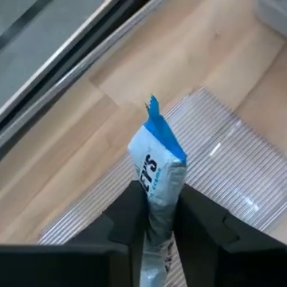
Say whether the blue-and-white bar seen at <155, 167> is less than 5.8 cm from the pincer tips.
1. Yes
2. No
1
